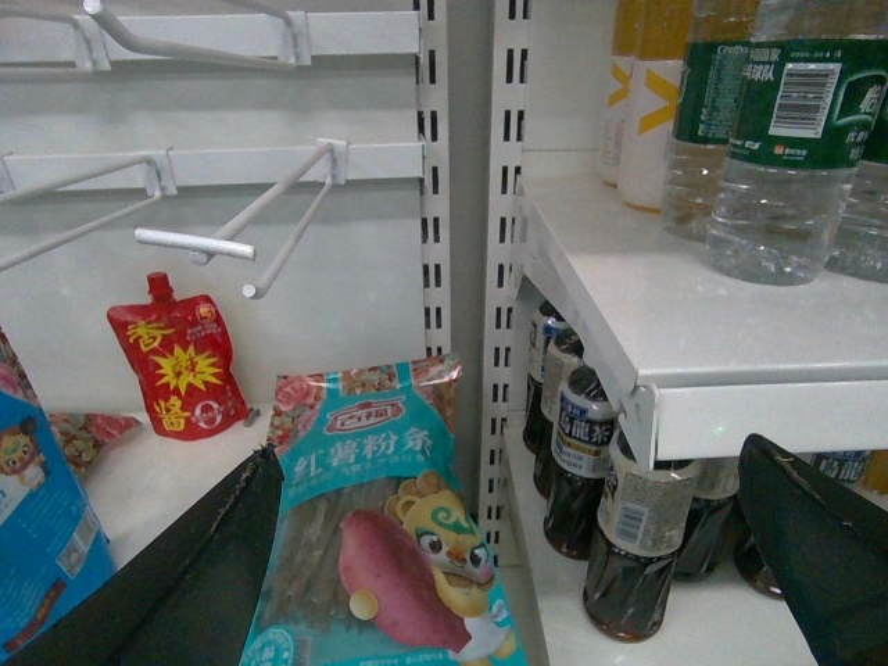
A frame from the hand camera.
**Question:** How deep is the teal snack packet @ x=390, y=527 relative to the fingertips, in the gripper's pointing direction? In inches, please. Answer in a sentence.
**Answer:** Looking down the gripper's axis, the fingertips are behind the teal snack packet @ x=390, y=527 by 8.1 in.

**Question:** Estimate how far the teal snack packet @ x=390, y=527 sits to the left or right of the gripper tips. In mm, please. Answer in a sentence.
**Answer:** The horizontal offset in the image from the tool tip to the teal snack packet @ x=390, y=527 is 56 mm left.

